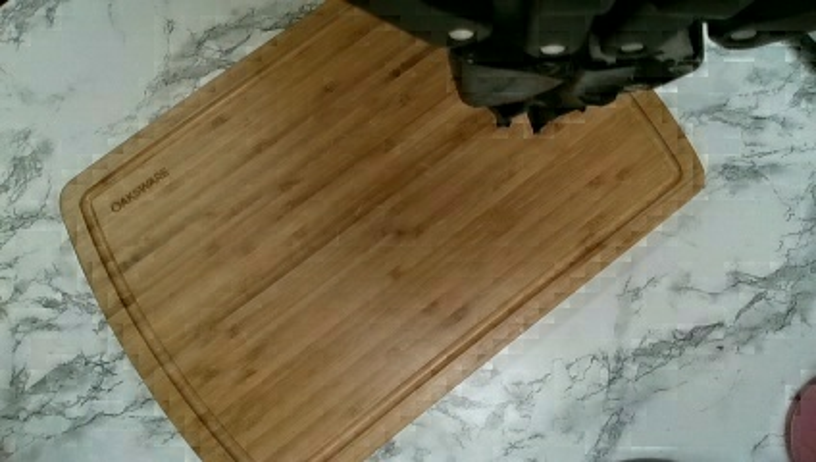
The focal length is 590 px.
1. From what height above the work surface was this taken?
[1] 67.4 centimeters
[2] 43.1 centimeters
2
